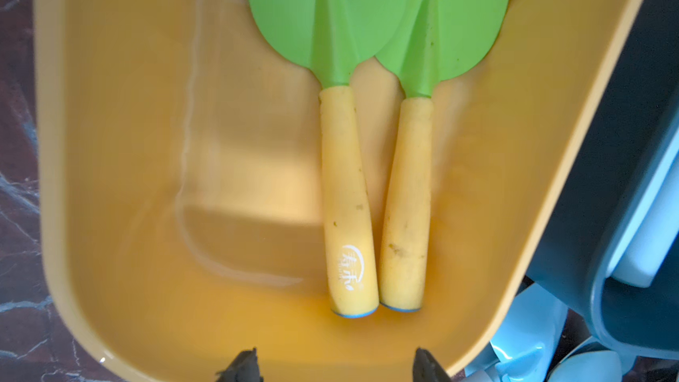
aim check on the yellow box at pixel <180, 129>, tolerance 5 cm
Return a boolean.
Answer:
false
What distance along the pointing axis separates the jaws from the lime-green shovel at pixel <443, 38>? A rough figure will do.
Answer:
Roughly 9 cm ahead of the tips.
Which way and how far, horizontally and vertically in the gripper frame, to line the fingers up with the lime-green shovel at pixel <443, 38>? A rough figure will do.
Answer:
Move the gripper 5 cm right and 10 cm up.
